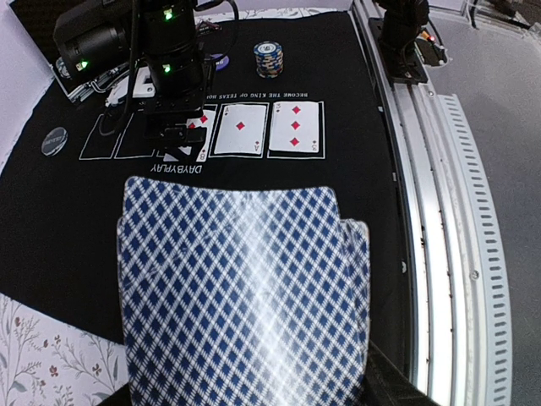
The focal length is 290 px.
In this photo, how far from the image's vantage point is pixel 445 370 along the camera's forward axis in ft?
0.73

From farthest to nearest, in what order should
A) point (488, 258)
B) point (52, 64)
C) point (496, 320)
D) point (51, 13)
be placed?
1. point (52, 64)
2. point (51, 13)
3. point (488, 258)
4. point (496, 320)

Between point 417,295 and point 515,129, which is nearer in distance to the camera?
point 417,295

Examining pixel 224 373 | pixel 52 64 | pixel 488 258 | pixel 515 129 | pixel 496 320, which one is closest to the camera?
pixel 224 373

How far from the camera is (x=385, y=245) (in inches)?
10.89

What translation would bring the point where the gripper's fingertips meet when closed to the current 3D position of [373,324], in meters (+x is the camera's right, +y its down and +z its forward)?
(0.098, 0.066, 0.148)

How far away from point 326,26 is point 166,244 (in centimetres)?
54.7

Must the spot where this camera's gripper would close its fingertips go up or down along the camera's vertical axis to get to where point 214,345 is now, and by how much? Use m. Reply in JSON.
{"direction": "up", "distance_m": 0.018}

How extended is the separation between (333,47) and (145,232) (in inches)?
18.99

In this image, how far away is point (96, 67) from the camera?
0.20 metres

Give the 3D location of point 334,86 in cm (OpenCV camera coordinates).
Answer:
(9.7, -16.6, 39.5)

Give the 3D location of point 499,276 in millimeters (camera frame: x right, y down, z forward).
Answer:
(271, 90, 254)

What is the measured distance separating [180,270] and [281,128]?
0.33 m

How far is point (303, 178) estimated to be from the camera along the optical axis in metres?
0.33

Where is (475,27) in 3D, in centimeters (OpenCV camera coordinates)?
(48.6, -40.3, 46.9)

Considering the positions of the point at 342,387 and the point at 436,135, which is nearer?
the point at 342,387

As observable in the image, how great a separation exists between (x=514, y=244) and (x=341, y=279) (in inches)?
13.79

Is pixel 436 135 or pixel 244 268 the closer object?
pixel 244 268

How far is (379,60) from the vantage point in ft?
1.38

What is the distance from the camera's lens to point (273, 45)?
388 mm

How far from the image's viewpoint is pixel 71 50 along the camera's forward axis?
17.6 centimetres

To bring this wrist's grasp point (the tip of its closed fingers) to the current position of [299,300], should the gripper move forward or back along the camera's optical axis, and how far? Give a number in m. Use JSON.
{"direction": "back", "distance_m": 0.026}

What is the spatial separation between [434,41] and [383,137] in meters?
0.29

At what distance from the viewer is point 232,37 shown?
48.3cm

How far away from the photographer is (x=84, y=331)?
0.28 metres

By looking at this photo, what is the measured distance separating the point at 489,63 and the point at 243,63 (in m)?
0.48

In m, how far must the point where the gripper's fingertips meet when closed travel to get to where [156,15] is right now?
0.25
